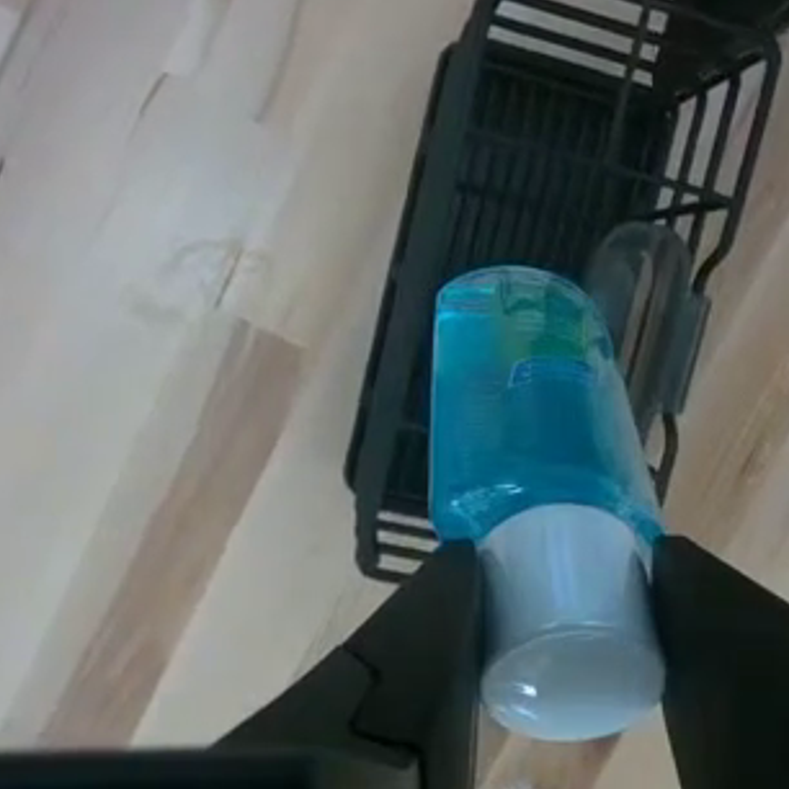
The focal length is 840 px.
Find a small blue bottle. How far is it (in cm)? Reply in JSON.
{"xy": [545, 493], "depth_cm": 11.0}
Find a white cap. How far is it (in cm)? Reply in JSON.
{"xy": [573, 669], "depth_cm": 9.4}
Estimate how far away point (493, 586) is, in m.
0.10
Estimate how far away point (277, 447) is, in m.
0.30
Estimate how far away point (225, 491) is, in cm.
29.9
